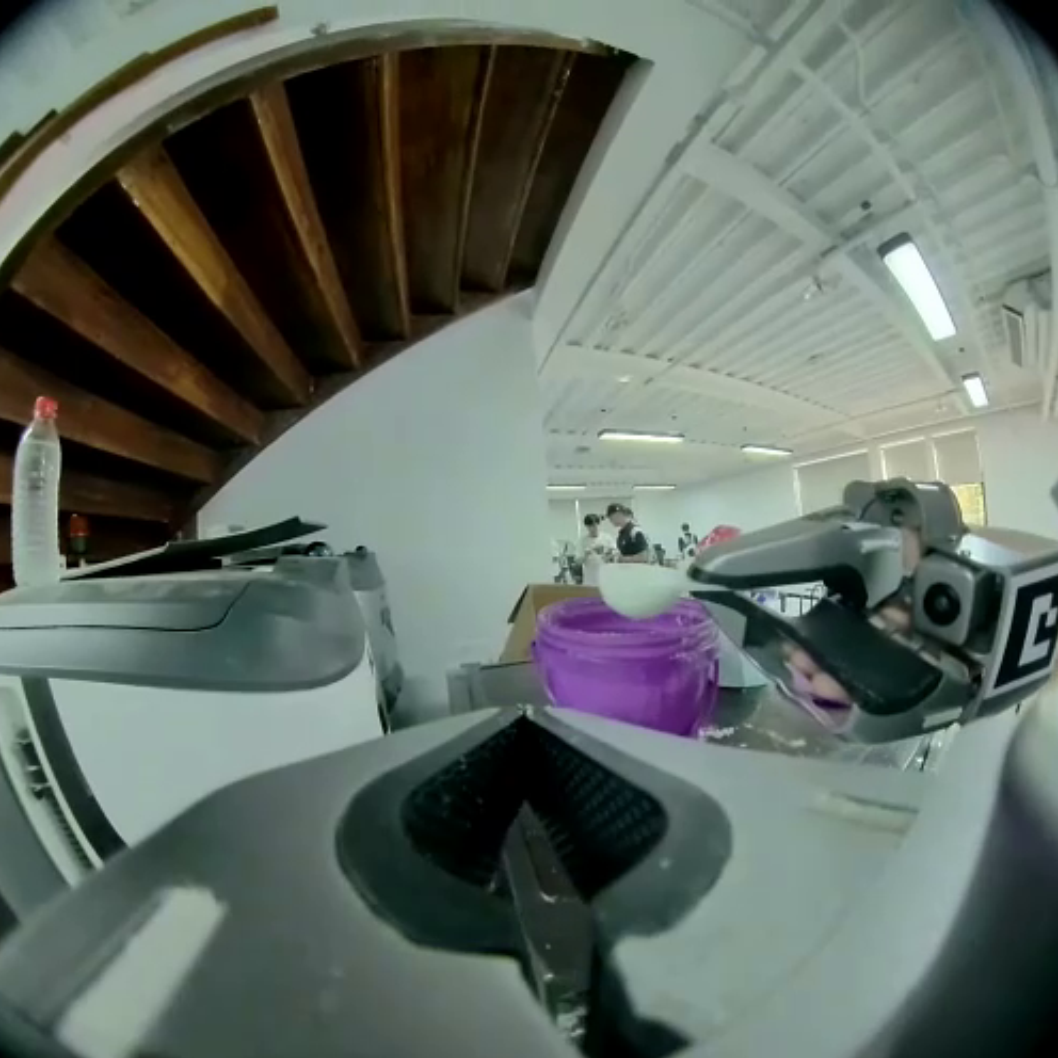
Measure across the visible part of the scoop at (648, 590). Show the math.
Actual size ≈ 4.6 cm
Edges: (600, 590), (690, 590)
Size in the image = 690 − 600 = 90 px
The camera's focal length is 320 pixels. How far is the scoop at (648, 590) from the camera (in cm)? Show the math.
Depth = focal length × actual size / size in the image = 320 × 4.6 / 90 = 16.4 cm
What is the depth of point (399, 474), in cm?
136.7
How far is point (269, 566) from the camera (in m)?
0.345
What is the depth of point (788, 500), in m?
3.825
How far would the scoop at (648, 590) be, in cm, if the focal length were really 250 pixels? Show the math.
Depth = focal length × actual size / size in the image = 250 × 4.6 / 90 = 12.8 cm
